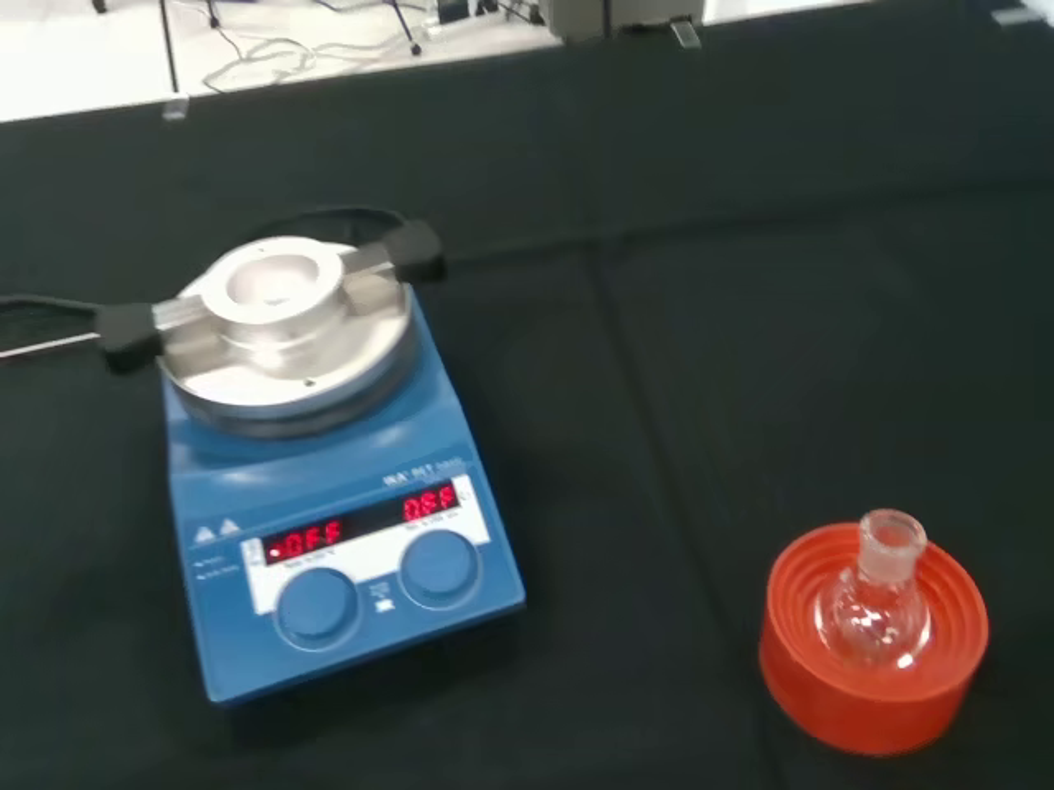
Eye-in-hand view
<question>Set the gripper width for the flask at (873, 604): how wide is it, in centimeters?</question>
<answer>roughly 4.0 centimeters</answer>
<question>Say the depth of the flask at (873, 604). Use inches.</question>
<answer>roughly 17.4 inches</answer>
